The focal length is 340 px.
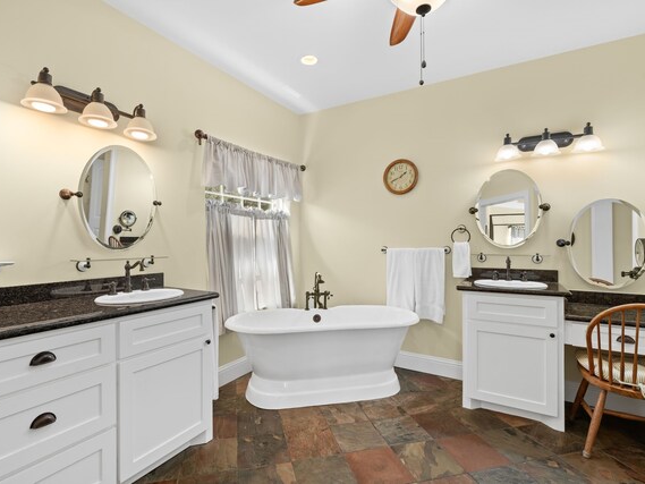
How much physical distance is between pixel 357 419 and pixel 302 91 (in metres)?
3.06

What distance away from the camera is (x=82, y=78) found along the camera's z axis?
2070 mm

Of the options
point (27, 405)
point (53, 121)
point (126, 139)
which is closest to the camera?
point (27, 405)

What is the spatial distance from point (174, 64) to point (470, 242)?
2959 millimetres

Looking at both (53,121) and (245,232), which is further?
(245,232)

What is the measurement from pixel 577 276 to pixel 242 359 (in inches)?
118

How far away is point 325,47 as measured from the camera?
2693 millimetres

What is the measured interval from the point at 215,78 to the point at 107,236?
5.59ft

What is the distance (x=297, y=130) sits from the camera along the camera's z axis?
13.4 ft

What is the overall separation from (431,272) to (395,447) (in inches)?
65.0

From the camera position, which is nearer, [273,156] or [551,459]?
[551,459]

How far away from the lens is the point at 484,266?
3.15m

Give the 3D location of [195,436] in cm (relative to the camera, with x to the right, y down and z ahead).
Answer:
(-79, 121, 208)

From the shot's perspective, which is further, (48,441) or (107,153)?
(107,153)

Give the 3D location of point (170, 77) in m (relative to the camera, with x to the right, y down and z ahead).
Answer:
(-1.19, -1.28, 2.60)

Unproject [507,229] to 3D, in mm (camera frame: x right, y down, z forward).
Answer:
(1615, -109, 3048)

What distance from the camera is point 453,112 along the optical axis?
331cm

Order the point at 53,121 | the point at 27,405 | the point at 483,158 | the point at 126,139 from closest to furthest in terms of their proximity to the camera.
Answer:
the point at 27,405, the point at 53,121, the point at 126,139, the point at 483,158

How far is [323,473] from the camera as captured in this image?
1881mm

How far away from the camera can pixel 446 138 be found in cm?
334

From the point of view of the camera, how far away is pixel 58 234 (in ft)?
6.38

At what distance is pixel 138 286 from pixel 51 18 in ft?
5.54

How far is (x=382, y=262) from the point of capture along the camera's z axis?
11.9 feet
